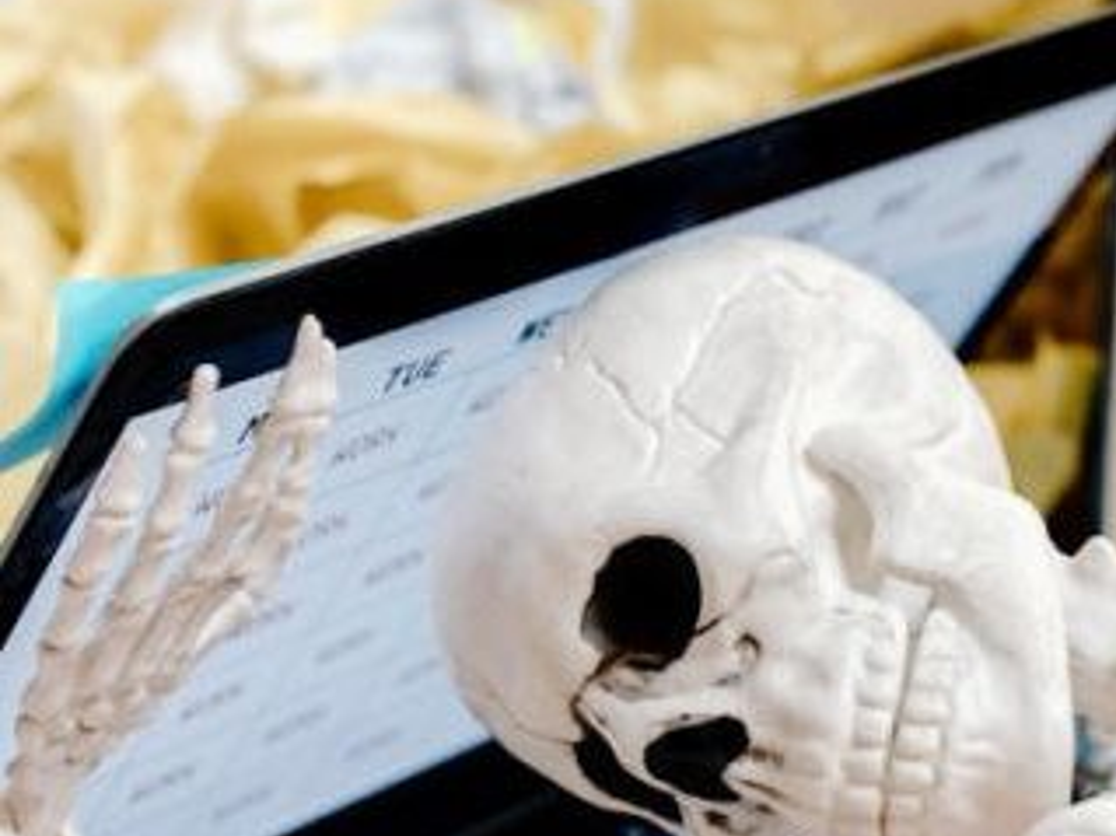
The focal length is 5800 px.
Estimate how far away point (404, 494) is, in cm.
109.5
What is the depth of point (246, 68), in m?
1.491
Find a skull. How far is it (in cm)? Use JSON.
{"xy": [764, 568], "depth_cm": 96.3}
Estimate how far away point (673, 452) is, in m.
0.967
